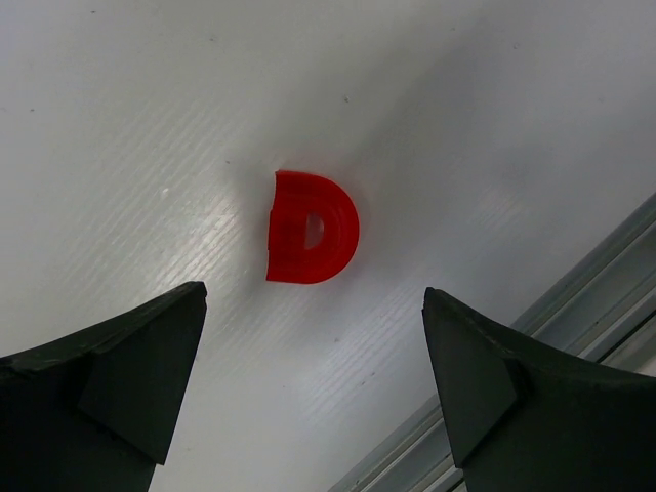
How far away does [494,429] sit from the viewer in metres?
0.085

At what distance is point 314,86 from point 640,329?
8.17 inches

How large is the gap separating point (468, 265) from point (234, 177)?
0.391 ft

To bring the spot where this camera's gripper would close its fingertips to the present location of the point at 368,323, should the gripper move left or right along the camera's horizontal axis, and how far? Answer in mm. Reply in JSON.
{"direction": "right", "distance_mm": 26}

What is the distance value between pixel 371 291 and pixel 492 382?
113mm

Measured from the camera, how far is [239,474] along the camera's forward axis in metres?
0.224

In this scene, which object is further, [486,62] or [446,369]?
[486,62]

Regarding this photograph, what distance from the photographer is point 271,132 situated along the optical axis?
0.180 meters

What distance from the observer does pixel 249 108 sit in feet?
0.581

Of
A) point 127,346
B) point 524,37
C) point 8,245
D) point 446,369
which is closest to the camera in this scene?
point 127,346

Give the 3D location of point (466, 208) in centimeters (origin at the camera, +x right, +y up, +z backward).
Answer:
(6.5, 1.9, -18.8)

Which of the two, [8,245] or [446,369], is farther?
[8,245]

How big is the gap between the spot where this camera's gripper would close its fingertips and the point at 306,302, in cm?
5.1

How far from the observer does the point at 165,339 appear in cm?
11.5

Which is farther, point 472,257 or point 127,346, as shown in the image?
point 472,257

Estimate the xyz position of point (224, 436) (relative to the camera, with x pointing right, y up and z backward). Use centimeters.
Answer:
(-5.6, -10.1, -21.8)

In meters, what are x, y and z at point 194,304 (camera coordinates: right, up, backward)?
(-0.046, -0.019, -0.139)

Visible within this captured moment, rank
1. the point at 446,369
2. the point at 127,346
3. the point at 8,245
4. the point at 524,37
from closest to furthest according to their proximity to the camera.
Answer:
1. the point at 127,346
2. the point at 446,369
3. the point at 524,37
4. the point at 8,245

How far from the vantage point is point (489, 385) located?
0.286 ft

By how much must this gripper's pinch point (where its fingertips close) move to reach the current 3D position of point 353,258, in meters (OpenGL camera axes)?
(0.018, 0.012, -0.044)

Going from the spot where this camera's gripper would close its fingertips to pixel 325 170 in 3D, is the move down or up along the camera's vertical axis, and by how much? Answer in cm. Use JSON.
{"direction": "up", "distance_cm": 5.3}

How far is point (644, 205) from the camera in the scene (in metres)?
0.189

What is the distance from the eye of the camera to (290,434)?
21.8 centimetres

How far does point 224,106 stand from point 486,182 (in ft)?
0.405

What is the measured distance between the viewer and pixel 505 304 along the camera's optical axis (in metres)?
0.200

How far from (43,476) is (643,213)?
0.241 meters

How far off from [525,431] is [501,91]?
0.152 metres
